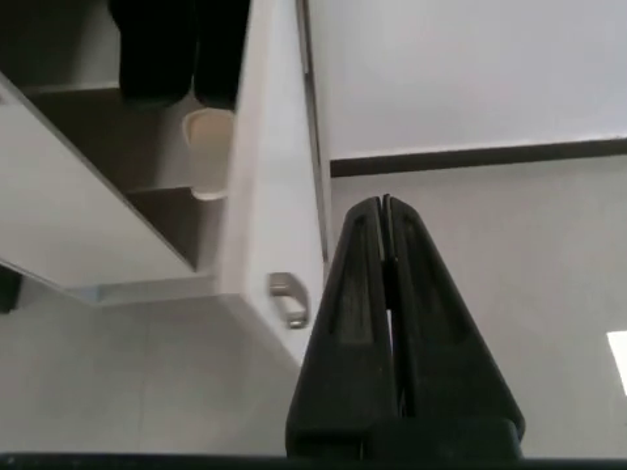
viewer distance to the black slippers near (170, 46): 481 millimeters
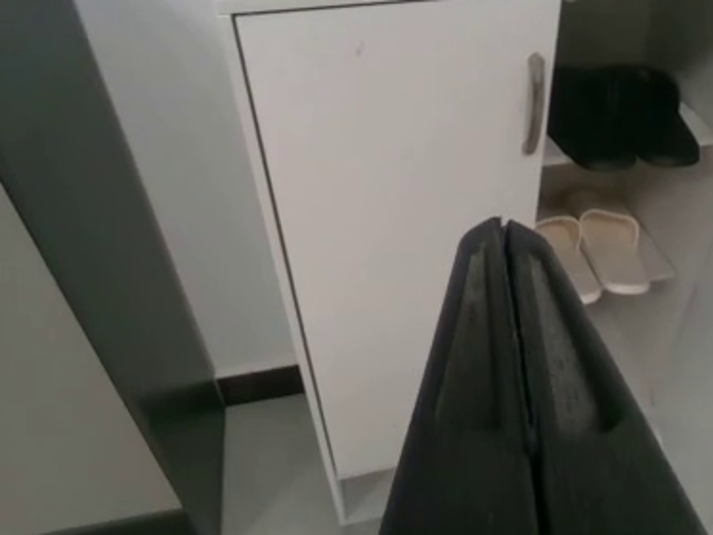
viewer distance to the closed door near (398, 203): 557 millimeters
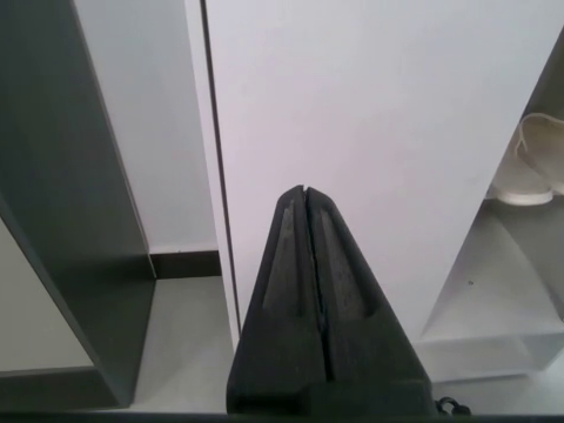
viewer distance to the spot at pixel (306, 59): 258 millimeters
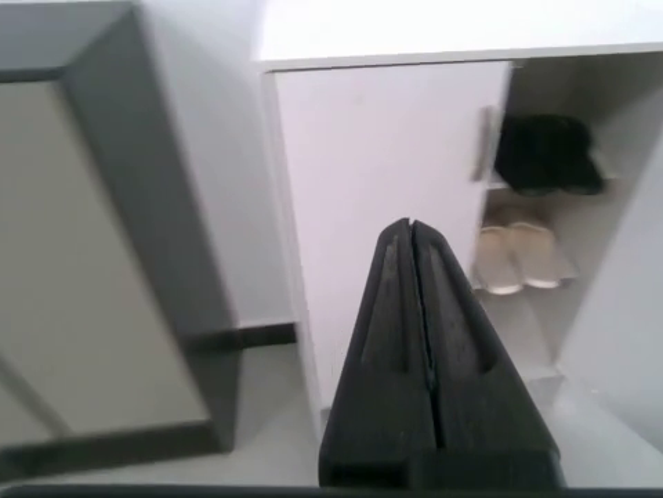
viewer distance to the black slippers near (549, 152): 638 millimeters
